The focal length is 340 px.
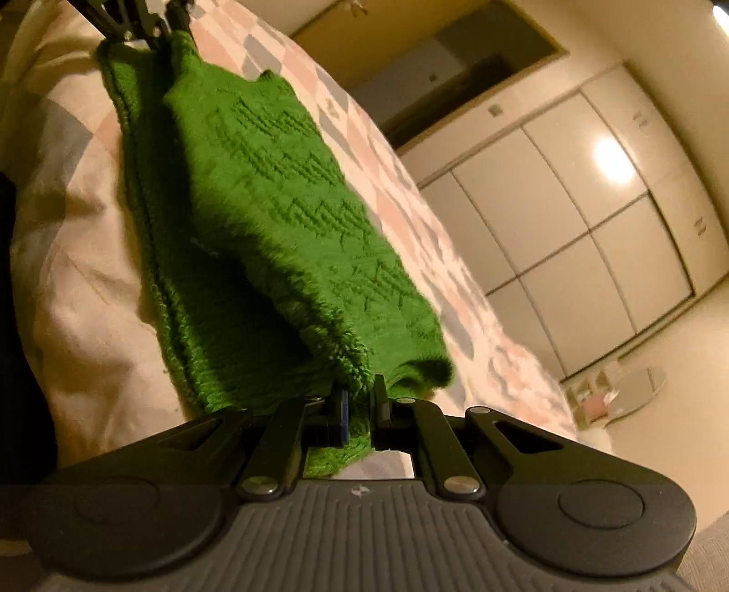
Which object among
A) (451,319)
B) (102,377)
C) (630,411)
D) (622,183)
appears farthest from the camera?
(622,183)

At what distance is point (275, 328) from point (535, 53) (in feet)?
12.550

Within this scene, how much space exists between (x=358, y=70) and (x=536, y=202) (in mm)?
1602

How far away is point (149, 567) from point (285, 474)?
3.4 cm

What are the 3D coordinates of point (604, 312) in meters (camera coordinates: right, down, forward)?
(1.636, 0.003, 1.908)

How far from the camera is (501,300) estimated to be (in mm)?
2165

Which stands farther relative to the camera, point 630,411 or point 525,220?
point 525,220

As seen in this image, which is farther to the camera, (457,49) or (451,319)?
(457,49)

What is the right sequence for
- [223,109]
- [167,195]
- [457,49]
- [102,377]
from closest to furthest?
1. [102,377]
2. [167,195]
3. [223,109]
4. [457,49]

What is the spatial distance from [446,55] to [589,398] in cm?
347.4

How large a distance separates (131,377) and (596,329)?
2.492 m

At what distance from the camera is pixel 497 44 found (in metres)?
2.565

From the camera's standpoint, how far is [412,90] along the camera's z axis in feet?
9.930

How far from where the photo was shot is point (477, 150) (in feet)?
6.769

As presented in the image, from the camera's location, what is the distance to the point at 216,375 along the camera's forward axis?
0.407 feet

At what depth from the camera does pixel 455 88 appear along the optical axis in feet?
9.527

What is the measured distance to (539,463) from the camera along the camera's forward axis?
0.062 meters

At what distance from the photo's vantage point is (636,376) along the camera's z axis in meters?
1.621

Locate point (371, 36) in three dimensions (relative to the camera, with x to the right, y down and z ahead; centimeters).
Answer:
(5.6, -186.9, 176.2)

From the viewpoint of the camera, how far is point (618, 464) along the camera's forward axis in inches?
2.18

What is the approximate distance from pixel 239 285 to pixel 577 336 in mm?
2406

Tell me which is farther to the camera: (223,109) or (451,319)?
(451,319)

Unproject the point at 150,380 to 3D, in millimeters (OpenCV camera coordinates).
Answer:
(-81, 26, 111)
